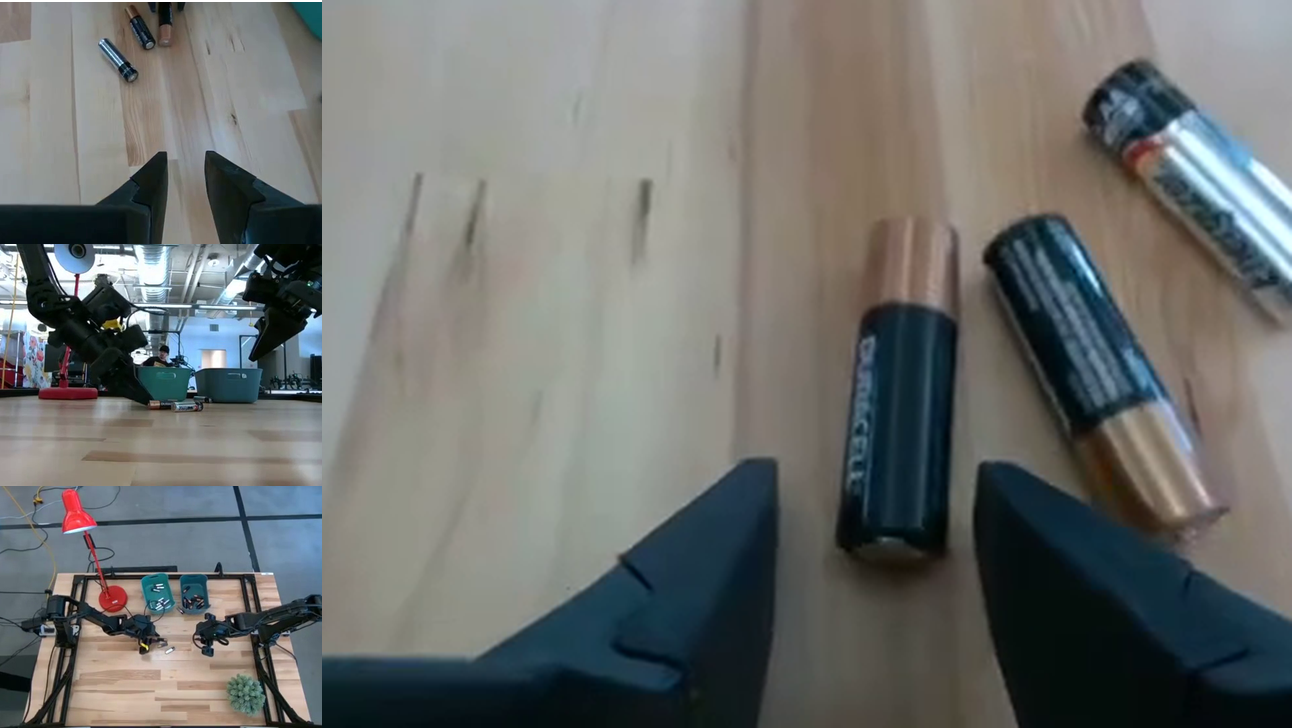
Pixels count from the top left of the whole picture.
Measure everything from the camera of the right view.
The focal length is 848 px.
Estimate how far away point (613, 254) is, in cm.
13.1
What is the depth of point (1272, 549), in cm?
11.4
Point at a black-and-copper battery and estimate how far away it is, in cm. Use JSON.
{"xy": [897, 392], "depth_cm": 10.7}
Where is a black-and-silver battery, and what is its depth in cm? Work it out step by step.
Location: (1226, 183)
Edges: (1182, 222), (1250, 154)
Size in pixels = √((1250 − 1182)² + (222 − 154)²) = 96 px
Physical size ≈ 1.5 cm
Distance = focal length × physical size / size in pixels = 848 × 1.5 / 96 = 13.2 cm
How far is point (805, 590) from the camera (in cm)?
10.8
